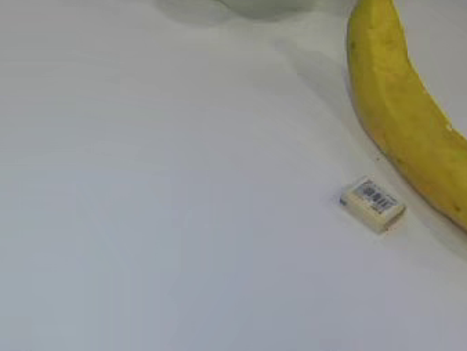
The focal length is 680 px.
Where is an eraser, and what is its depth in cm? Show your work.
Position in the image: (365, 198)
Opposite edges: (350, 187), (394, 222)
Size in pixels = √((394 − 350)² + (222 − 187)²) = 56 px
Real size ≈ 3.3 cm
Distance from the camera = focal length × real size / size in pixels = 680 × 3.3 / 56 = 40.1 cm
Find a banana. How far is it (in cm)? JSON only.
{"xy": [451, 173], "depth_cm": 39.1}
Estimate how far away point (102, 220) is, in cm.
41.8
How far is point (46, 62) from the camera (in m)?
0.504
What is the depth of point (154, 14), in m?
0.535
